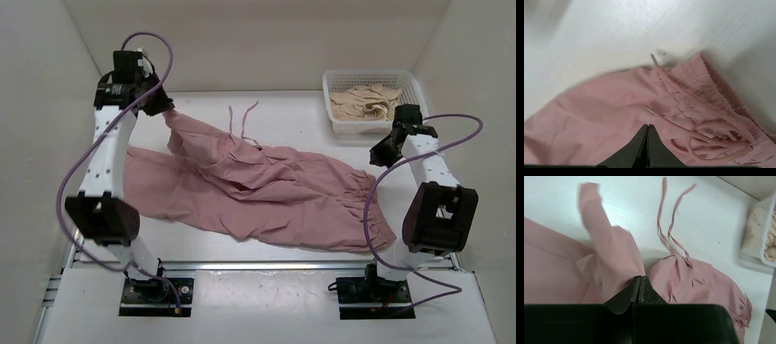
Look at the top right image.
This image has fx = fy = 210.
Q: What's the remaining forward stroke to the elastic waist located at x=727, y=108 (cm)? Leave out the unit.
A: 4.8
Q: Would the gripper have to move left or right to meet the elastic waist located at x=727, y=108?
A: right
